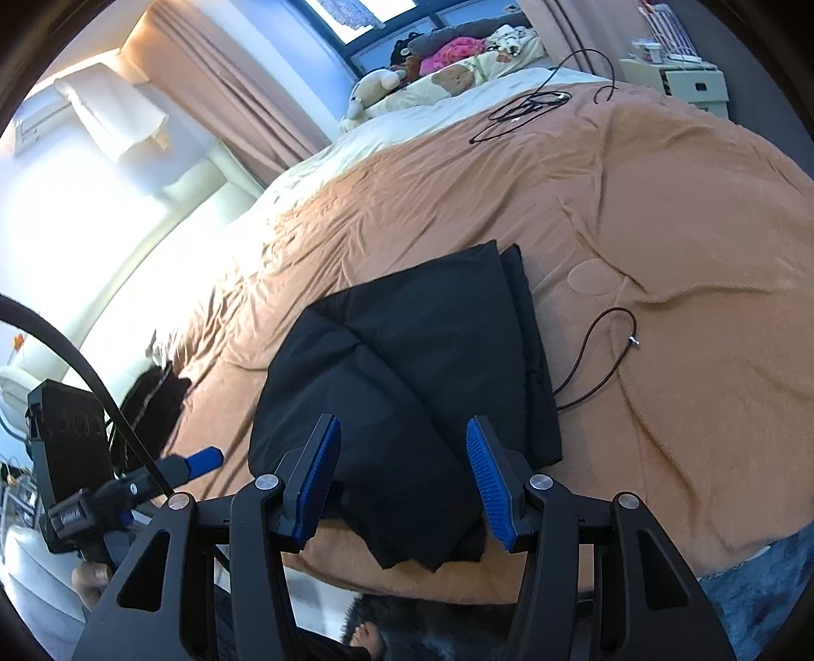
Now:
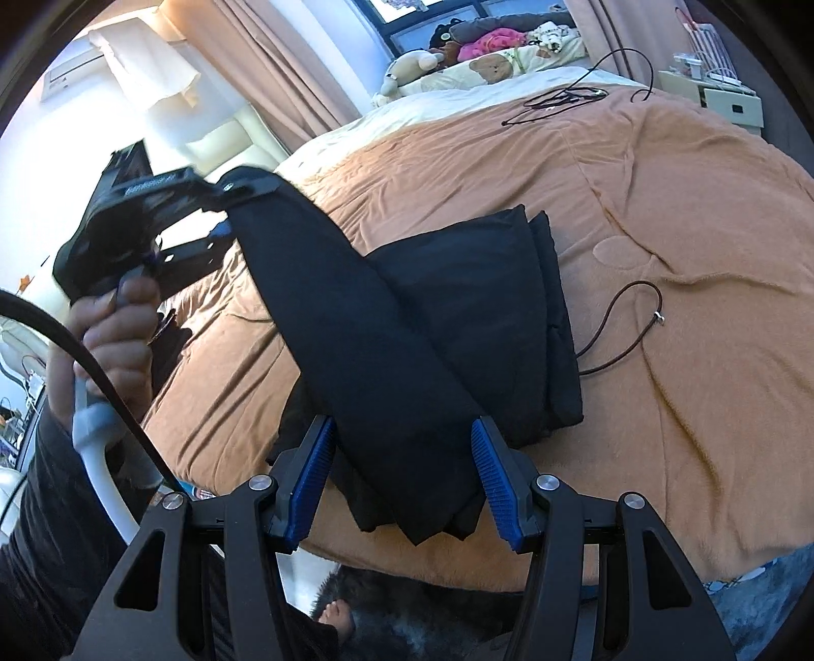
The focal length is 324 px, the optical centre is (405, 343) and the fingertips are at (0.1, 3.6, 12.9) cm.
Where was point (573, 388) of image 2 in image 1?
[551, 430]
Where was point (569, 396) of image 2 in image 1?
[548, 440]
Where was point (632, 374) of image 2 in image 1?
[609, 403]
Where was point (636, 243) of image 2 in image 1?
[609, 265]
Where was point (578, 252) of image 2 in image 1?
[553, 283]
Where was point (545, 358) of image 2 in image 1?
[524, 404]
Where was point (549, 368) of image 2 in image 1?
[528, 414]
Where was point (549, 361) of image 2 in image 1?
[528, 406]
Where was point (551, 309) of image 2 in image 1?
[528, 355]
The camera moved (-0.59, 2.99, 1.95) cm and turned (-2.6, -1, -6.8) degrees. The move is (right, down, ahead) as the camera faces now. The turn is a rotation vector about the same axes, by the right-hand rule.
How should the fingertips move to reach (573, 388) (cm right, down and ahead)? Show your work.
Same point in image 1: (551, 430)
Lens distortion: too large to triangulate
Depth: about 15.4 cm
Right of the camera: about 8.9 cm
Down from the camera: about 2.4 cm
Offset = (right, down, depth) - fingertips = (8.9, 2.4, 15.4) - (0.1, 3.6, 12.9) = (8.8, -1.2, 2.5) cm
Between the fingers? no
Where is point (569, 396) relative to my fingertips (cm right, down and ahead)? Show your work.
Same point in image 1: (548, 440)
Lens distortion: too large to triangulate
Depth: about 15.2 cm
Right of the camera: about 8.6 cm
Down from the camera: about 2.8 cm
Offset = (right, down, depth) - fingertips = (8.6, 2.8, 15.2) - (0.1, 3.6, 12.9) = (8.5, -0.8, 2.3) cm
Between the fingers? no
